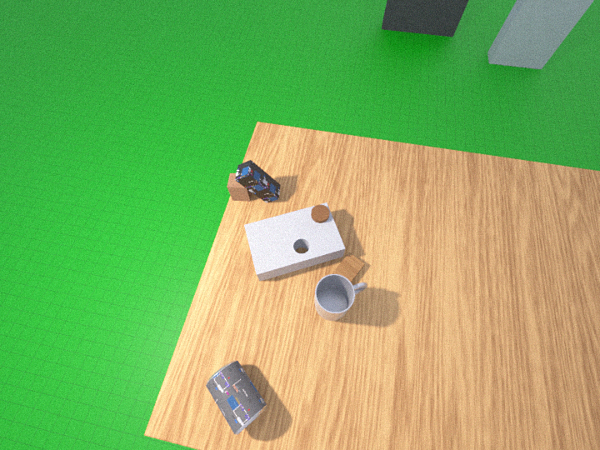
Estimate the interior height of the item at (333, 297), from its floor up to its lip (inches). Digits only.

3.7

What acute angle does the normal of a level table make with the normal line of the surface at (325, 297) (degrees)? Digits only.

0

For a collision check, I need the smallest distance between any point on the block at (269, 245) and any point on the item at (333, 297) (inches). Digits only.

2.4

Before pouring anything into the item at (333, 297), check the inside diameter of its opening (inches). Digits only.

3.0

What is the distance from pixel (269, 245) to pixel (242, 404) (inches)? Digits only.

12.9

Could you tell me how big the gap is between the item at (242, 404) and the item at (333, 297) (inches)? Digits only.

7.6

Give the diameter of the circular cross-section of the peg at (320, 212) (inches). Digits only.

1.8

